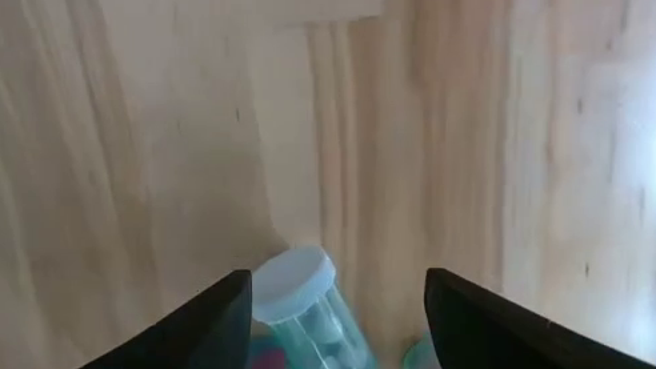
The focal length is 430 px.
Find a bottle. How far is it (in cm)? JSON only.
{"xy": [299, 304], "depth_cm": 11.8}
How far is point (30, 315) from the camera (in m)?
0.125
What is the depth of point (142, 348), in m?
0.066
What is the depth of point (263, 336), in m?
0.135
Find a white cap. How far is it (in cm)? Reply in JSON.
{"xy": [292, 279], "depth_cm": 12.1}
